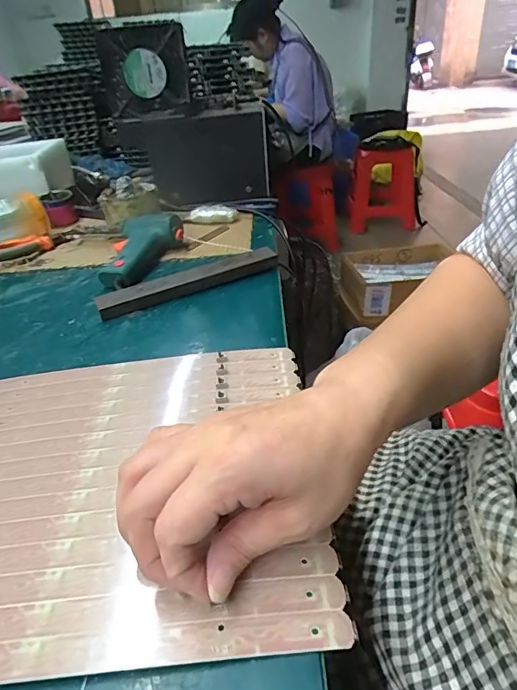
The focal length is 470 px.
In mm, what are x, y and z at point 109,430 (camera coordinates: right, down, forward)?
(-108, 62, 339)

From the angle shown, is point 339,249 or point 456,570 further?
point 339,249

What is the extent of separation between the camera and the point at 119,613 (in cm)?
22.6

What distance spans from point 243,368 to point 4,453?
185 mm

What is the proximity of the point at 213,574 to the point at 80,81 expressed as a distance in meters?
1.183

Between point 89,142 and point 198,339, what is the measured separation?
2.881 feet

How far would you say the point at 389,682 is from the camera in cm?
28.6

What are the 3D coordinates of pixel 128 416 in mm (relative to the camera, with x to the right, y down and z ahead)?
(-97, 53, 350)

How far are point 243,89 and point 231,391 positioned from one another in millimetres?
933

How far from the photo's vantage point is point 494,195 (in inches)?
12.23

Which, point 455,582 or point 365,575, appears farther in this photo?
point 365,575

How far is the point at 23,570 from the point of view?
0.251 metres

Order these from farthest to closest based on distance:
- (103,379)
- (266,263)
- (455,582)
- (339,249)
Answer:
(339,249)
(266,263)
(103,379)
(455,582)

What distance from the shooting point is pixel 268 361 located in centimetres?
39.7

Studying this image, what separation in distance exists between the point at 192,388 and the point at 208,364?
3.1 cm

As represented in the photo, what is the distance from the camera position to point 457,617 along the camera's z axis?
0.260m

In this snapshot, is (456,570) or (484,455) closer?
(456,570)

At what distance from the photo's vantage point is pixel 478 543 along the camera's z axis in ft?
0.896

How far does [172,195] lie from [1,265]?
0.998 feet

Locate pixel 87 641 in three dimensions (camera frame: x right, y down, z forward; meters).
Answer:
(-0.079, 0.137, 0.218)

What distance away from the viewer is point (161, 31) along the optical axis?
73.4 centimetres

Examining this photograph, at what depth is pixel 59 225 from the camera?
0.794m

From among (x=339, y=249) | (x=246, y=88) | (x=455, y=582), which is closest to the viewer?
(x=455, y=582)
